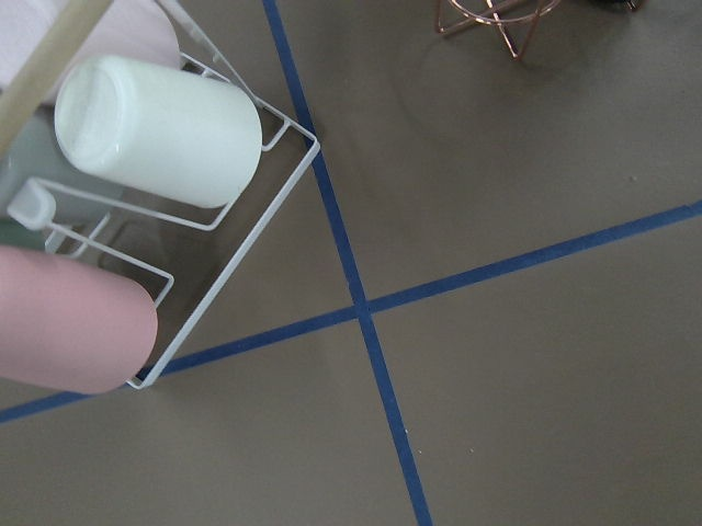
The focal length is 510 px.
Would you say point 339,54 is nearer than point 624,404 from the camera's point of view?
No

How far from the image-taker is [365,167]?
373mm

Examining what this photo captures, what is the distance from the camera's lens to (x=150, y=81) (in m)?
0.23

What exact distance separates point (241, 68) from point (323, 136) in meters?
0.09

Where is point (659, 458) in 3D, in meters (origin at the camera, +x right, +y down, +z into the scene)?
(0.202, 0.126, 0.332)

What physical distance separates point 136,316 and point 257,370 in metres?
0.10

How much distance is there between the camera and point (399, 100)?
1.227 ft

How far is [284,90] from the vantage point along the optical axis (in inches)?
15.20

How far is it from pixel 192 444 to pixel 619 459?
29.4cm

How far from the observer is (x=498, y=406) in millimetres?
347

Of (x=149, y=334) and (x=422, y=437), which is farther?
(x=422, y=437)

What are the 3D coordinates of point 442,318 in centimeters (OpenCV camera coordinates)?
(6.4, 3.7, 35.7)

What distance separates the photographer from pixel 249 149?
280 millimetres

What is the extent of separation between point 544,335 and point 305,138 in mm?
221

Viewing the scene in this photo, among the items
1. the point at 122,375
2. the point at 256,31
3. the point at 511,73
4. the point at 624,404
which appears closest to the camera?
the point at 122,375

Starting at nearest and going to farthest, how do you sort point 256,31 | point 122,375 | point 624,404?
point 122,375 → point 624,404 → point 256,31

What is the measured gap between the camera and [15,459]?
385mm

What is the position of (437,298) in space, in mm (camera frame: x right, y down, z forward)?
(60, 23, 358)

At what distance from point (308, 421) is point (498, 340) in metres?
0.14

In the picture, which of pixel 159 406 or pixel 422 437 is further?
pixel 159 406

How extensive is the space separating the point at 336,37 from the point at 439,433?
0.978ft

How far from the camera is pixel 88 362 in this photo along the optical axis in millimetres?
278

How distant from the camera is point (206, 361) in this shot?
37.4 centimetres
